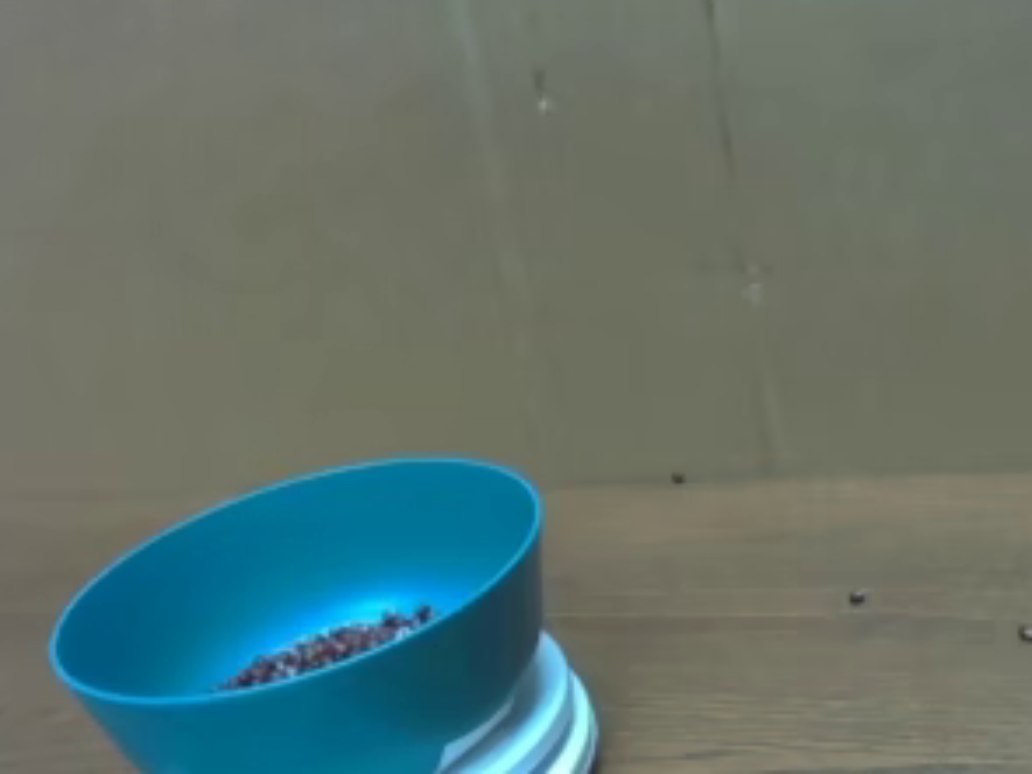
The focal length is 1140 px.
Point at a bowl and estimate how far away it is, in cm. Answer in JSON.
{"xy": [379, 537], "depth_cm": 46.9}
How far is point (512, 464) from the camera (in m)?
0.704
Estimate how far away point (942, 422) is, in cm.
60.8
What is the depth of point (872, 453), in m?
0.628
